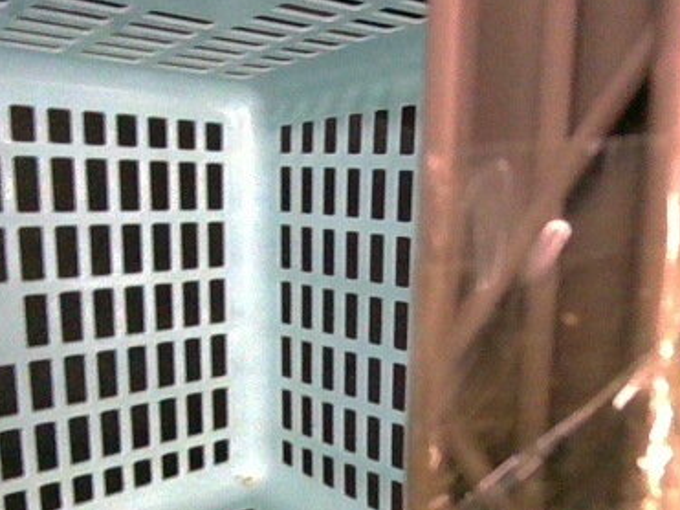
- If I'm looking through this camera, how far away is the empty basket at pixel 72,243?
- Its depth is about 321 mm.
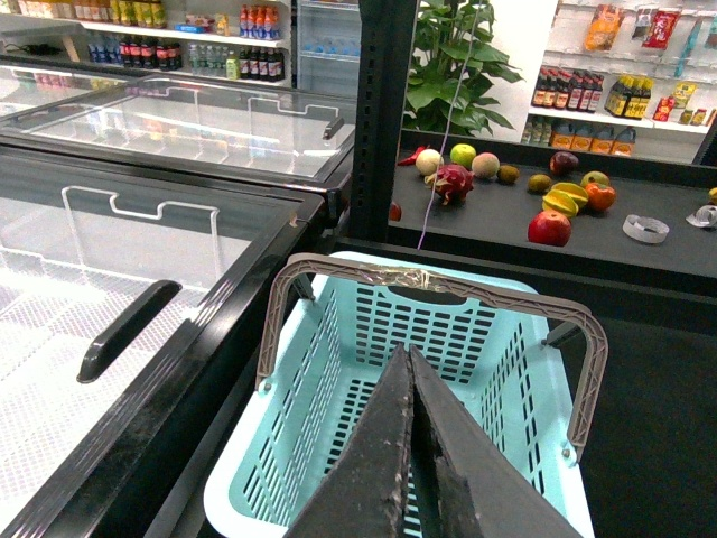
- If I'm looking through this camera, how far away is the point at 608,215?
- Its depth is about 1280 mm.
